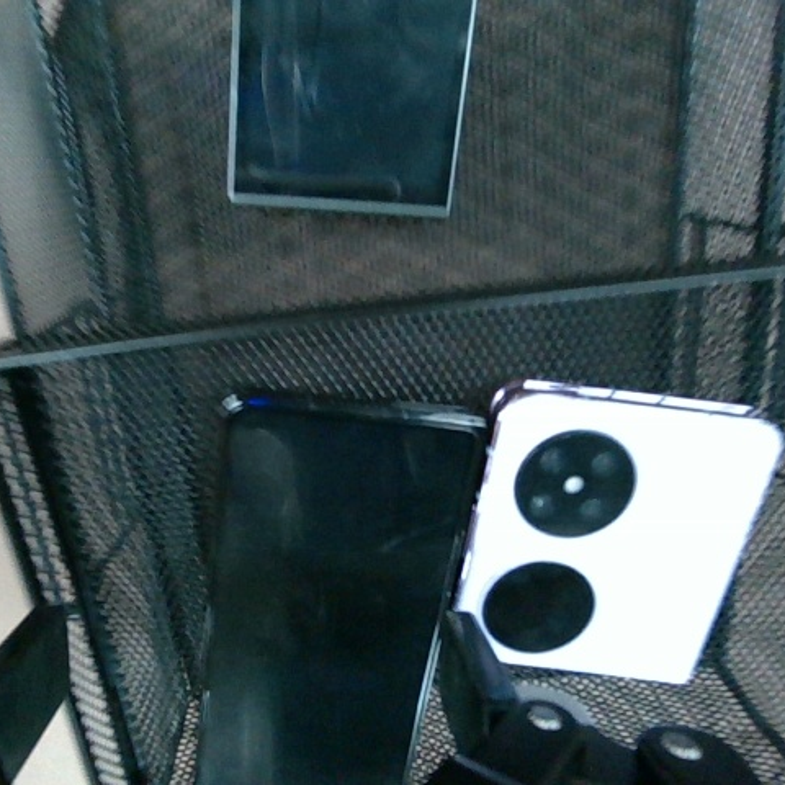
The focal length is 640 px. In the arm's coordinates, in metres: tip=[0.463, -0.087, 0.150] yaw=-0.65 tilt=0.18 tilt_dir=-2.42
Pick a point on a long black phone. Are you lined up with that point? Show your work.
Long black phone: at (339, 532)
Going straight down, the gripper lands at: (269, 559)
Gap right in the image: about 0.022 m
Gap up in the image: about 0.011 m
Image right, in the arm's axes = (cos(yaw), sin(yaw)) = (cos(-0.65), sin(-0.65)) = (0.796, -0.605)
Image up, in the arm's axes = (-sin(yaw), cos(yaw)) = (0.605, 0.796)
Move = gap right * image right + gap up * image up = 0.022 * (0.796, -0.605) + 0.011 * (0.605, 0.796) = (0.024, -0.005) m
Goal = tip + move = (0.463, -0.087) + (0.024, -0.005) = (0.487, -0.092) m
Distance to move = sqrt(0.024^2 + (-0.005)^2) = 0.025 m
Lined up (within 0.02 m)? 0.025 >= 0.02, so no
